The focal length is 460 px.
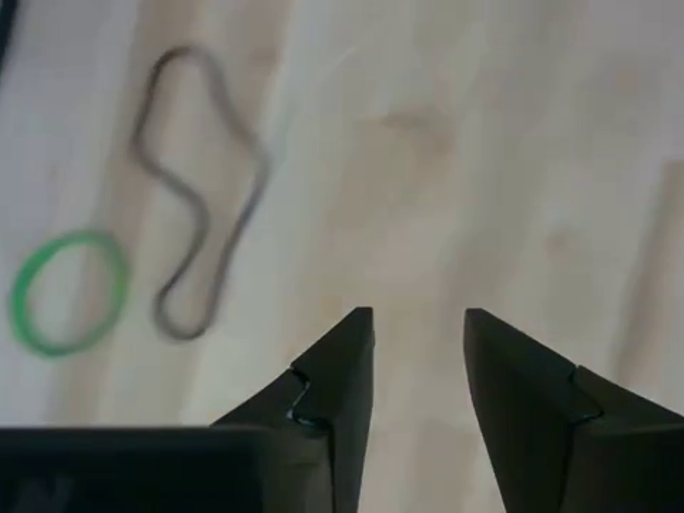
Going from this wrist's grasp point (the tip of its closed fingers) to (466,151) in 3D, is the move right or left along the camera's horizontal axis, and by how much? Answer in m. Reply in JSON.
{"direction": "right", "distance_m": 0.035}

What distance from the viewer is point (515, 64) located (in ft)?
0.647

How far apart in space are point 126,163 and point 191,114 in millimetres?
40

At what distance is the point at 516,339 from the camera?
0.278 feet

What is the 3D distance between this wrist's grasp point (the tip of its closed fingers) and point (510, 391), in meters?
0.032

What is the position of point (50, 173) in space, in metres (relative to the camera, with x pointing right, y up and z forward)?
(-0.143, 0.041, 0.242)

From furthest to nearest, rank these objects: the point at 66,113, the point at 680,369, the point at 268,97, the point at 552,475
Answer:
the point at 66,113
the point at 268,97
the point at 680,369
the point at 552,475

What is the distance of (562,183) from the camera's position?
19.2 cm

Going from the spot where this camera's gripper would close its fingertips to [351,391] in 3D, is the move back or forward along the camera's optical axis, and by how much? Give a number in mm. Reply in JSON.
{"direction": "back", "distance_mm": 37}

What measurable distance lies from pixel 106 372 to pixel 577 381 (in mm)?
225

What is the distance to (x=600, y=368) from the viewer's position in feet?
0.614

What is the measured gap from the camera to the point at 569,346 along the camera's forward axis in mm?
190

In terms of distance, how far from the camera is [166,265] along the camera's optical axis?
0.748ft

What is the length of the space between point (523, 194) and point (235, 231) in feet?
0.430

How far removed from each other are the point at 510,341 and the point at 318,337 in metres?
0.137

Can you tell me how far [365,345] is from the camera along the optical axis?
0.278 feet

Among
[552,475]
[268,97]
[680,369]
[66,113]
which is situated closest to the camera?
[552,475]

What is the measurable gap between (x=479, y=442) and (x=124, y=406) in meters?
0.166

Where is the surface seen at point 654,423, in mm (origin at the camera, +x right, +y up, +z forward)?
(40, -21, 55)

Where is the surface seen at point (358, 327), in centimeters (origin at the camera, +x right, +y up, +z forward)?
(0.3, -1.4, 9.3)

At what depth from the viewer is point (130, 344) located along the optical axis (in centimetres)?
23.1

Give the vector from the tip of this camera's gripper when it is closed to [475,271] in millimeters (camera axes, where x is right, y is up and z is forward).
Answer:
(38, 11, 91)

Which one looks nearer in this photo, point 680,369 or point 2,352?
point 680,369

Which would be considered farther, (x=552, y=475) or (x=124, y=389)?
(x=124, y=389)

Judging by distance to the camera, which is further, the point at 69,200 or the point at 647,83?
the point at 69,200

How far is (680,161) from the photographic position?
18.2 cm

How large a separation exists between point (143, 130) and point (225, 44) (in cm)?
5.7
